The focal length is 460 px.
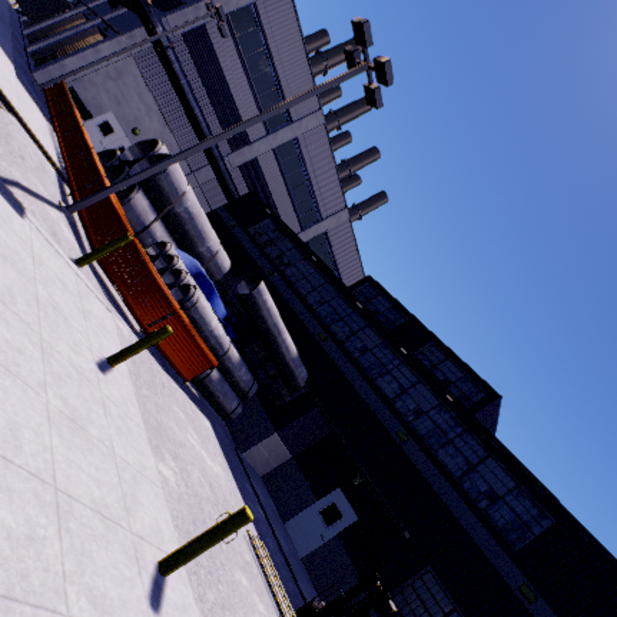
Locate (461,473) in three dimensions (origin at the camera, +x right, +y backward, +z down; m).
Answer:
(5.06, -14.23, 5.43)

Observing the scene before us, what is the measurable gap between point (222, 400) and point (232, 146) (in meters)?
20.8

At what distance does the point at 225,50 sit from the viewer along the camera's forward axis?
29.3 meters

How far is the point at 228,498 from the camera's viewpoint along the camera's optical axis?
11253 millimetres

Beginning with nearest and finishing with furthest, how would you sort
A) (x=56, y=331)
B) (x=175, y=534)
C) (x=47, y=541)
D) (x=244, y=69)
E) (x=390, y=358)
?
(x=47, y=541)
(x=175, y=534)
(x=56, y=331)
(x=390, y=358)
(x=244, y=69)

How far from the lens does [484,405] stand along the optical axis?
18768 mm

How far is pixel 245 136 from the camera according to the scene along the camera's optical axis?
32408 millimetres

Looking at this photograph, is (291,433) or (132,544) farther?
(291,433)

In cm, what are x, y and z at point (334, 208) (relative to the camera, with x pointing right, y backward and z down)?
(231, -3845, -800)

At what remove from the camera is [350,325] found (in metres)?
20.4

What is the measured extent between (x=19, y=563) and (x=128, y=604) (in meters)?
1.38

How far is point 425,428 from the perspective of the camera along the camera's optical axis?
51.6ft

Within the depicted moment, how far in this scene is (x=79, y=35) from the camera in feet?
104

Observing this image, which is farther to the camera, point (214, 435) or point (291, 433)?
point (291, 433)

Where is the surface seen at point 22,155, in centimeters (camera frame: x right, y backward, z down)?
(-710, -1248, -375)

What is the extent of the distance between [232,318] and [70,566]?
1936 centimetres

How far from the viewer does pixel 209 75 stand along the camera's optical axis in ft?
97.1

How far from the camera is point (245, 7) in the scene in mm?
28722

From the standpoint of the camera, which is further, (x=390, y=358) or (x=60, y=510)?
(x=390, y=358)

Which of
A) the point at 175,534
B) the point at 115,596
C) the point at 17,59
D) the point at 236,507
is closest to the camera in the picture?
the point at 115,596

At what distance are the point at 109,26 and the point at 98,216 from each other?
71.9 feet

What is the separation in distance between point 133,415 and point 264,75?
2850 centimetres

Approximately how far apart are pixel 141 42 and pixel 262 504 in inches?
936
